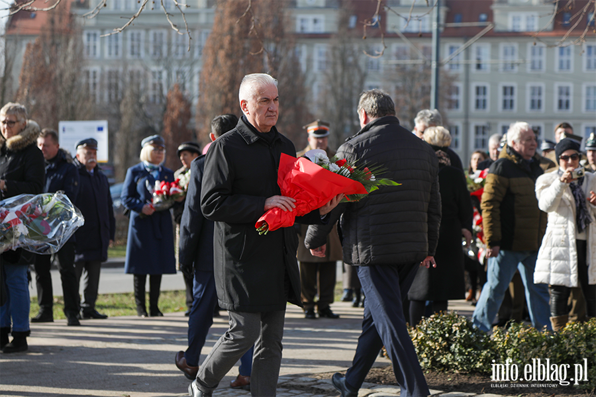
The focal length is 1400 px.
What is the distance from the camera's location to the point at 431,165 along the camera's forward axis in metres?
10.0

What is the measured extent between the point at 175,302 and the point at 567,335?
11.4 m

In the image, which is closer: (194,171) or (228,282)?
(228,282)

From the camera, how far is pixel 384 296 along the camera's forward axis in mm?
9289

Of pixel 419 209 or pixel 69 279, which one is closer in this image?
pixel 419 209

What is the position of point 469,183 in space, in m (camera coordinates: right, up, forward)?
(2.17, 0.19, 17.75)

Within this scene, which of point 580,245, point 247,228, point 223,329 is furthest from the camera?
point 223,329

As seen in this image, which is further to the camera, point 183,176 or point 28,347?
point 183,176

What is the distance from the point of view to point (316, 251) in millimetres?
9867

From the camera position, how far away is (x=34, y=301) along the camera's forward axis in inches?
798

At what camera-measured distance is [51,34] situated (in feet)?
249

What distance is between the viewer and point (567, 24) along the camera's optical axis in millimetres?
14133

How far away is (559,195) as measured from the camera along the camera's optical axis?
41.5ft

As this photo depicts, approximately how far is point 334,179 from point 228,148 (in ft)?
2.16

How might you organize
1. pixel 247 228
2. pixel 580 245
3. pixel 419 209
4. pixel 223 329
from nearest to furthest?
pixel 247 228 → pixel 419 209 → pixel 580 245 → pixel 223 329

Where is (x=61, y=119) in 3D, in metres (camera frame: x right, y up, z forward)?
(-12.63, 4.23, 75.00)

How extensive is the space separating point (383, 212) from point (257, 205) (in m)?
1.83

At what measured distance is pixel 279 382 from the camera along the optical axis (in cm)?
1062

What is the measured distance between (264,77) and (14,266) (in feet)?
17.6

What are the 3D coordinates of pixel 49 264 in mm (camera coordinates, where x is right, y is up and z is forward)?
(-2858, -759, 16156)

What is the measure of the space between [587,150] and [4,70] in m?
46.2

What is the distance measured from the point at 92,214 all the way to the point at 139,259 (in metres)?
0.83

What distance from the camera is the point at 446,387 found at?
33.6 feet
